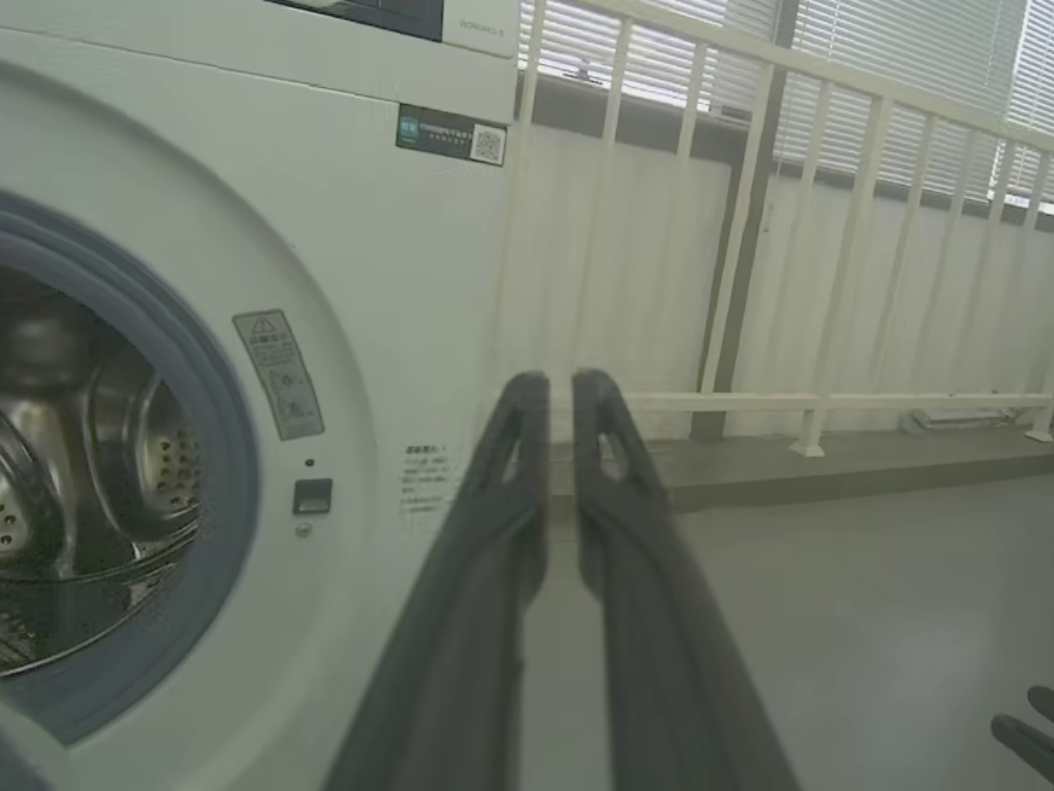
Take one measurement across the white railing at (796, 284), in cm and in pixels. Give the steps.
Physical span ≈ 89.8 cm
Endpoints: (756, 411), (864, 71)
Span in the image = √((864 − 756)² + (411 − 71)²) = 357 px
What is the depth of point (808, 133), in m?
1.771
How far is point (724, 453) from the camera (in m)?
1.859
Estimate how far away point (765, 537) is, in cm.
154.6
